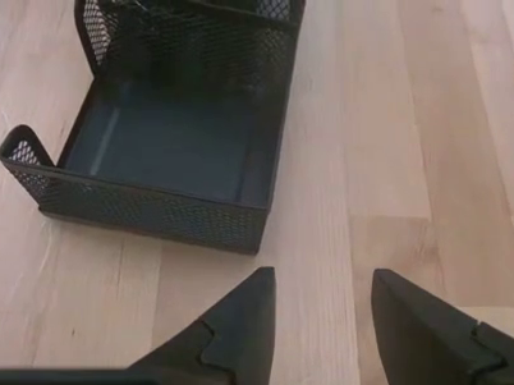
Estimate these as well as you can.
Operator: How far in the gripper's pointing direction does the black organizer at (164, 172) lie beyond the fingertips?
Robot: Estimated 111 mm.
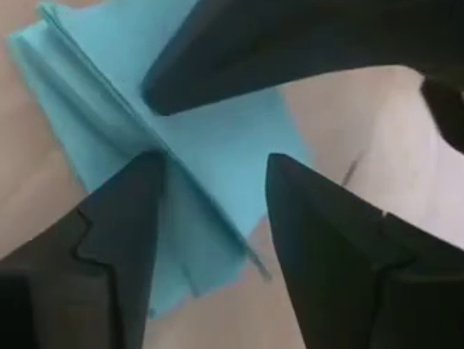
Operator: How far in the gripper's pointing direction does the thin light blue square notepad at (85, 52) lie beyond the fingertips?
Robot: Estimated 12 mm.
